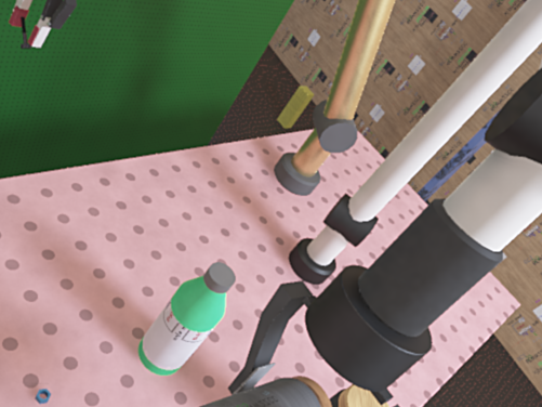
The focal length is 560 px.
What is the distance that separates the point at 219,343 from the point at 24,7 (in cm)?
53.5

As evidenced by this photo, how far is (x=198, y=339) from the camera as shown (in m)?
0.588

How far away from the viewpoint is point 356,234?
0.808 m

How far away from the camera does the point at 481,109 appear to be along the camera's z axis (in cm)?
265.6

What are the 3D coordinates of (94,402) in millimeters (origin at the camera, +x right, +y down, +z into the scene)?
(-184, 207, 568)

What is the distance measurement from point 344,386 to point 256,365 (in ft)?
1.239

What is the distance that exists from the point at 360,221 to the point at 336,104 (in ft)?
0.717

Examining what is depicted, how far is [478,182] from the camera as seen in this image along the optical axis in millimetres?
321

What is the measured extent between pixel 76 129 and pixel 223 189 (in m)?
0.493

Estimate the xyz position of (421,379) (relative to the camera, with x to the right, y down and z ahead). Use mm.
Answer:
(229, 269, 861)

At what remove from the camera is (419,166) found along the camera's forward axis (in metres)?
0.745

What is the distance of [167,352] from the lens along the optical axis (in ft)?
1.969

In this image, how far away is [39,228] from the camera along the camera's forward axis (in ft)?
2.230

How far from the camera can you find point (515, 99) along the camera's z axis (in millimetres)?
325
